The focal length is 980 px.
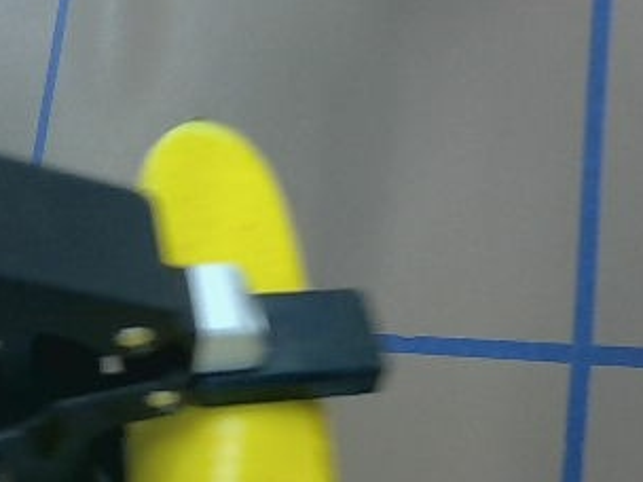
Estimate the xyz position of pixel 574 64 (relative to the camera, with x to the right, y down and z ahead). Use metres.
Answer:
(0.135, -0.095, 0.538)

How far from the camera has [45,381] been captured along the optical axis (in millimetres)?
172

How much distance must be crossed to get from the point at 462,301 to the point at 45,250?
1.300ft

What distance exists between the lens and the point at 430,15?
0.586m

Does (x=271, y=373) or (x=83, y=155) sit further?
(x=83, y=155)

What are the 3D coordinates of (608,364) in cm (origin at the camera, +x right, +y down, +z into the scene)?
(14.2, 6.2, 49.2)

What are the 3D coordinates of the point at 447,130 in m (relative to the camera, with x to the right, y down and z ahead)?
(0.071, -0.063, 0.563)

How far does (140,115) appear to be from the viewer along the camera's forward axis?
2.206 ft

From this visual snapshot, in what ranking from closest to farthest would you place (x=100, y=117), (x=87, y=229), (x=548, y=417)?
(x=87, y=229)
(x=548, y=417)
(x=100, y=117)

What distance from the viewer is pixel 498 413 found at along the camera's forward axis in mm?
511

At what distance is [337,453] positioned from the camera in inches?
21.49

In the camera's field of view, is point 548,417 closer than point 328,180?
Yes

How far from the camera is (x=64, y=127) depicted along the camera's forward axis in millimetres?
703

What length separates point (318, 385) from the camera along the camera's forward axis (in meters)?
0.185

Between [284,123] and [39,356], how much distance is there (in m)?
0.456

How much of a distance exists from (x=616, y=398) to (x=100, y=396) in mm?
366

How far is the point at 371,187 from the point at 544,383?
15.3 centimetres

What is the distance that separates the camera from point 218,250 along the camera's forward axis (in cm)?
21.1

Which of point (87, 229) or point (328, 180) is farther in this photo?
point (328, 180)

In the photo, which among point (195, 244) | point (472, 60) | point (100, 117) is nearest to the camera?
point (195, 244)

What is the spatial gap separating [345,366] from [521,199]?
365 millimetres

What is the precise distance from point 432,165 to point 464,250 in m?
0.054

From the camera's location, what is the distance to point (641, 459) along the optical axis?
1.555 feet
